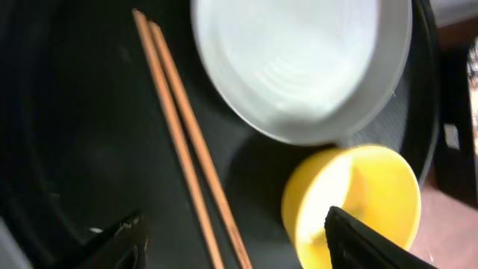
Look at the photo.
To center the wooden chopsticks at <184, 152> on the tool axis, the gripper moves 4.1 cm to the left and 2.0 cm down.
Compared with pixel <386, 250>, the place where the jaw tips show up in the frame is higher.
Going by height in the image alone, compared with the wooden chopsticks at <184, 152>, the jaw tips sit lower.
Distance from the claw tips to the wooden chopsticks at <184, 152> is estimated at 9.9 cm.
